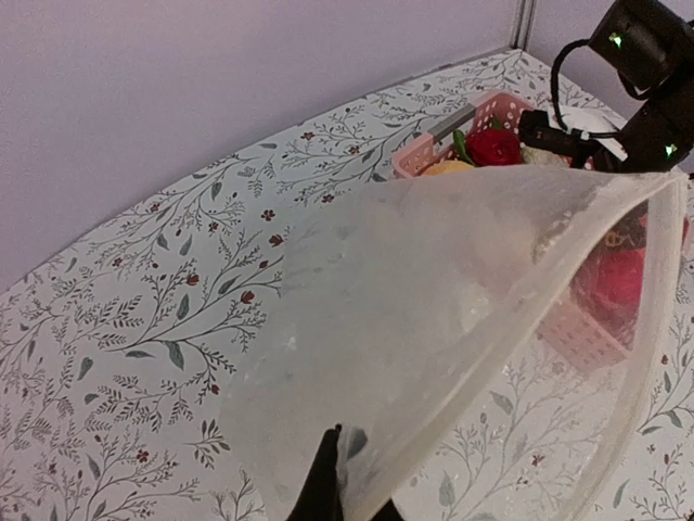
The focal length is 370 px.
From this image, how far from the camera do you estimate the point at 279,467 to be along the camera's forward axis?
27.6cm

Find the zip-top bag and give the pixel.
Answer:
(434,304)

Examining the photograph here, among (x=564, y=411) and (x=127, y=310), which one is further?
(x=127, y=310)

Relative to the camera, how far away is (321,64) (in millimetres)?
489

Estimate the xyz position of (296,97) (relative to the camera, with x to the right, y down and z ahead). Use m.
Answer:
(-0.069, -0.235, 0.511)

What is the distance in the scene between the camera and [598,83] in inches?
21.26

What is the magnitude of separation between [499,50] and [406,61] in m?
0.246

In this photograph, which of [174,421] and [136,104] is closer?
[174,421]

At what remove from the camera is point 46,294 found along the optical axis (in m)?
0.407

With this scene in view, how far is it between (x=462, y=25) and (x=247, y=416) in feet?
2.240

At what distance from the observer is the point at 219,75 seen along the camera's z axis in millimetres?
420

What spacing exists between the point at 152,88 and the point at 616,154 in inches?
19.51

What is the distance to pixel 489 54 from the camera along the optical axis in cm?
61.7

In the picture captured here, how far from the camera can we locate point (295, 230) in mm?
415

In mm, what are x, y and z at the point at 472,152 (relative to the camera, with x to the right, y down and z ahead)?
(142, -113, 379)

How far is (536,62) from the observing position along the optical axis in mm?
586

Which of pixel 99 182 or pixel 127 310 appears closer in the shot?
pixel 127 310

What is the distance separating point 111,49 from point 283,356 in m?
0.385
